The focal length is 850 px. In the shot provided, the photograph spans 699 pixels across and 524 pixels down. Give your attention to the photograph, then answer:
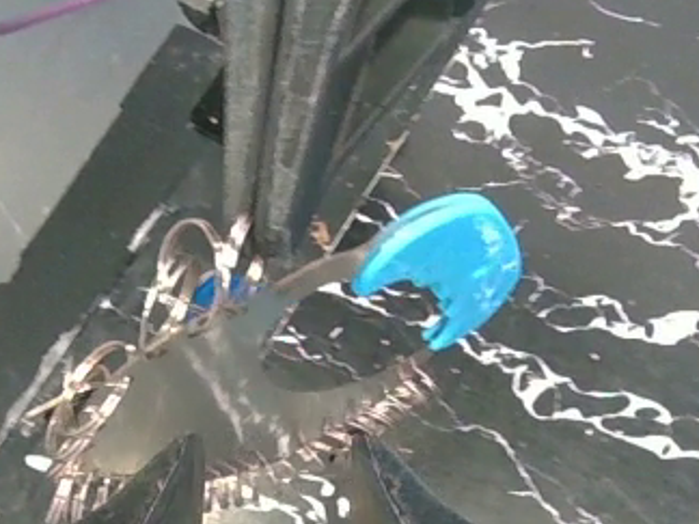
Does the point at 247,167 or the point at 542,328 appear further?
the point at 542,328

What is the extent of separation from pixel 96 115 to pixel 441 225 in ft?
1.182

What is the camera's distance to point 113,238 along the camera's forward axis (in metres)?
0.472

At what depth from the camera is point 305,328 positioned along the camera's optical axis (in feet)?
1.480

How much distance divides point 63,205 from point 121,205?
1.36 inches

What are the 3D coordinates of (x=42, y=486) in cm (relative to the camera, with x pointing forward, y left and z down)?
(42.5, 16.2, 11.7)

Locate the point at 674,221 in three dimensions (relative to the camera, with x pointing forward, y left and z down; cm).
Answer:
(46.7, -17.2, -2.1)

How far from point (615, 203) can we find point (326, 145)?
13.46 inches

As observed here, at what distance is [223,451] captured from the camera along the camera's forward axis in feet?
0.524

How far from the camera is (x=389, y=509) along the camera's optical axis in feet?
0.342

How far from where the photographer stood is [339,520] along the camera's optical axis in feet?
1.357

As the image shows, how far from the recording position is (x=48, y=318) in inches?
17.93

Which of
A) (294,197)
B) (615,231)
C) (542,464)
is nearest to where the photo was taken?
(294,197)

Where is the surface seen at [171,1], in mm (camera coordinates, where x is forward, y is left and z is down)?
(529, 110, -159)

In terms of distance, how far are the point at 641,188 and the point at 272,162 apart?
36.1 cm

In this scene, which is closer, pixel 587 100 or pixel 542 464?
pixel 542 464

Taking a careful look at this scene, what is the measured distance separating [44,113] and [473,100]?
0.252m

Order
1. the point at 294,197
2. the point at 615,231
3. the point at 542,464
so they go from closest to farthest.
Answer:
the point at 294,197
the point at 542,464
the point at 615,231

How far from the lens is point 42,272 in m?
0.465

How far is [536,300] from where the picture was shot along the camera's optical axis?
1.486 ft

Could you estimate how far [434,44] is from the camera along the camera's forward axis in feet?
0.638

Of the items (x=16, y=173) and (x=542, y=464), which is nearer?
(x=542, y=464)

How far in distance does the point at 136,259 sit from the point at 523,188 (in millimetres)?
216
